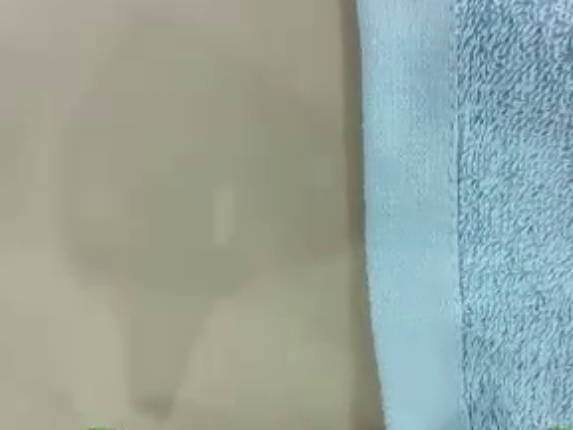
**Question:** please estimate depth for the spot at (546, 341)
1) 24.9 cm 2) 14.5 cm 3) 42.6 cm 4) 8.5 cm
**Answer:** 2

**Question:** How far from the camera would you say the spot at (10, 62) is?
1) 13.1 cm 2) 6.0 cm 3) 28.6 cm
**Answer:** 1

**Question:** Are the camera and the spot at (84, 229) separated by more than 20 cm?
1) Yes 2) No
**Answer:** 2

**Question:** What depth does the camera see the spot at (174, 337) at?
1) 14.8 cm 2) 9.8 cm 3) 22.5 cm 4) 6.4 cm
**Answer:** 1

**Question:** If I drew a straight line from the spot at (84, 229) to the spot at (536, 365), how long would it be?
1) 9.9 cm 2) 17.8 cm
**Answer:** 1

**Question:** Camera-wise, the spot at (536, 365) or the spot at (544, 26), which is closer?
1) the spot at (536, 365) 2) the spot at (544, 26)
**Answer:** 2

